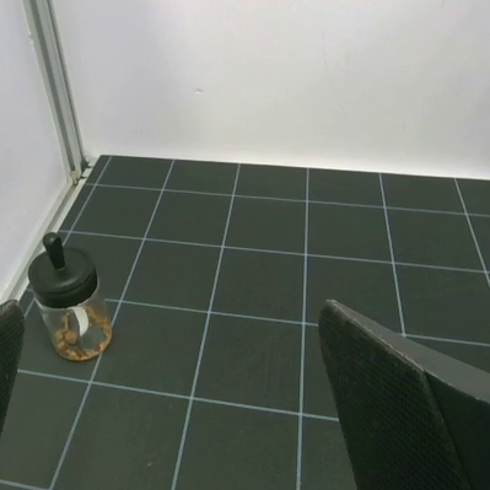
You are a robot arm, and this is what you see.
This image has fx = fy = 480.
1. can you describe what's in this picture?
a clear jar with a black lid and some brown stuff inside sits on a dark gridded surface, with pale walls behind it and dark gripper fingers at the edges.
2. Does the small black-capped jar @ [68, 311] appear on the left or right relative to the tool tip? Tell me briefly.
Should be left.
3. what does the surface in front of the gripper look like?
dark with a light grid of lines
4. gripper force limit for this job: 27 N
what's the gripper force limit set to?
27 N
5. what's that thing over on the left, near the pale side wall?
a clear jar with a black knobbed lid
